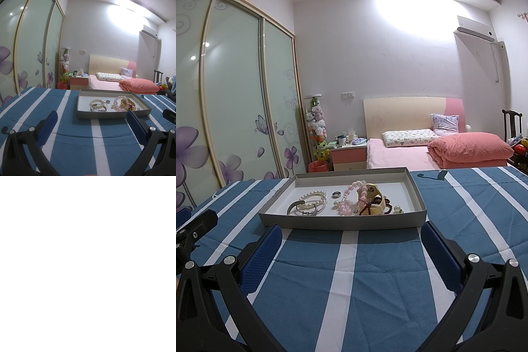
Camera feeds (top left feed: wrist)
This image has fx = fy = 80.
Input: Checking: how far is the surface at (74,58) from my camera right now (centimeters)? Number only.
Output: 220.0
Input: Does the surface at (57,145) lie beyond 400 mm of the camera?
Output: nope
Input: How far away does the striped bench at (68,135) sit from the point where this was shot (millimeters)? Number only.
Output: 201
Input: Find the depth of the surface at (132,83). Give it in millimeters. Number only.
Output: 1241
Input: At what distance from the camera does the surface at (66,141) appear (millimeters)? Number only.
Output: 182
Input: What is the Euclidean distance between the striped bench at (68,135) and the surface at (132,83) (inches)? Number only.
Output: 52.1
